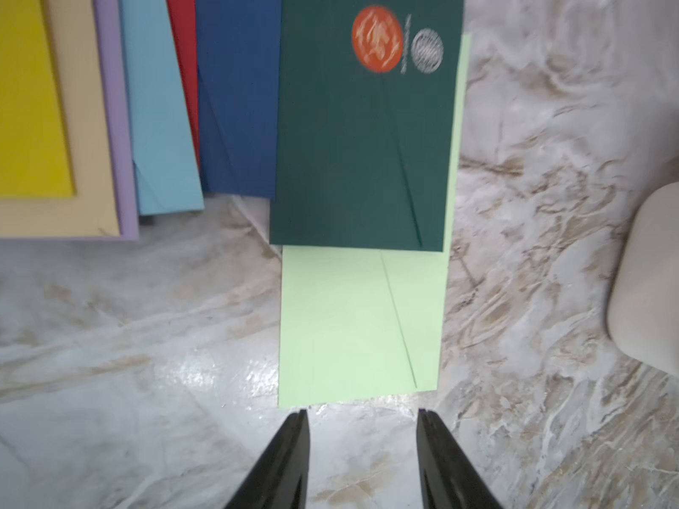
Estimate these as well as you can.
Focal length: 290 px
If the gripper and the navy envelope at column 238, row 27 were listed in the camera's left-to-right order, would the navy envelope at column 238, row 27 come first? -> yes
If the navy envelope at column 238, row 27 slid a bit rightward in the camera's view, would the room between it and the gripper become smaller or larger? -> smaller
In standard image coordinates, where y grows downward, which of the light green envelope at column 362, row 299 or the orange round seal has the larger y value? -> the light green envelope
